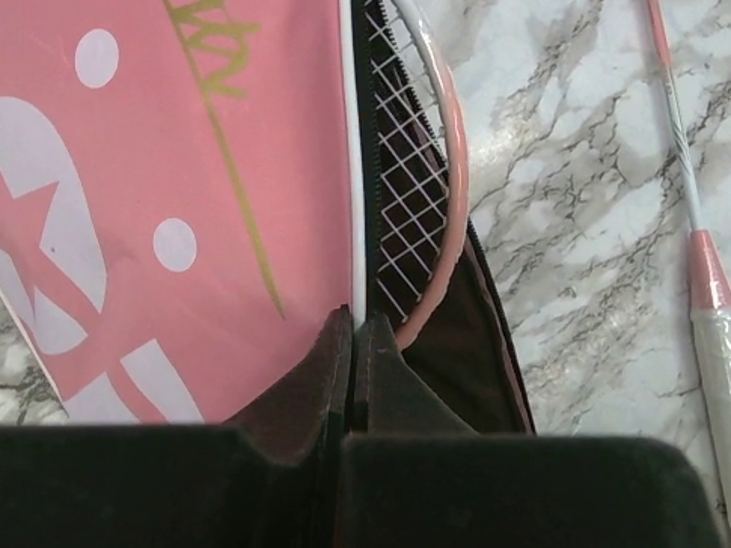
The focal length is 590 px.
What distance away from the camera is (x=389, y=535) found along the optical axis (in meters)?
0.031

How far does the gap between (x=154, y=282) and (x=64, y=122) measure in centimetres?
7.6

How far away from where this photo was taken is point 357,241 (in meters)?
0.146

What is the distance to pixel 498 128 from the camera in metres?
0.328

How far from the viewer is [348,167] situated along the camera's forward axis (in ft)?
0.514

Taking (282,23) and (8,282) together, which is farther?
(8,282)

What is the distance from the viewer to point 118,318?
23.2cm

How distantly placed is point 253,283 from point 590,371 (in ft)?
0.711

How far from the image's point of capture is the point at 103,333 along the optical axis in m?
0.238

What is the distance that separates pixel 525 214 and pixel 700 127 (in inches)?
4.88

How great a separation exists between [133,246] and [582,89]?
0.259 metres

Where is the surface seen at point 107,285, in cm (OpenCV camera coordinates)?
(-10.0, 0.4, 23.3)

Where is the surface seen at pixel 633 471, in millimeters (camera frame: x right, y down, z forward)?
(15, 11, 33)

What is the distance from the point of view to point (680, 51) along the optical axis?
1.122 feet

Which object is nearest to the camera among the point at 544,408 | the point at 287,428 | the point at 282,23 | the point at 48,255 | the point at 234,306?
the point at 287,428

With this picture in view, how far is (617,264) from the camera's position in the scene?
33.1cm

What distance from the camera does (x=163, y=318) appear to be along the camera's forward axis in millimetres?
218

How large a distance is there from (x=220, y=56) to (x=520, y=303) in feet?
0.682

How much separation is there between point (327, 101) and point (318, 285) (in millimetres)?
53

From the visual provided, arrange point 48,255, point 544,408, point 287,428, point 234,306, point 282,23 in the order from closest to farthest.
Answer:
point 287,428
point 282,23
point 234,306
point 48,255
point 544,408

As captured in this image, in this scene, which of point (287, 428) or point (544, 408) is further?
point (544, 408)

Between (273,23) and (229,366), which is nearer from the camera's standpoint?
(273,23)

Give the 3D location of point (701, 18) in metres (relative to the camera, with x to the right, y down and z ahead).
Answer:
(0.205, -0.156, 0.344)
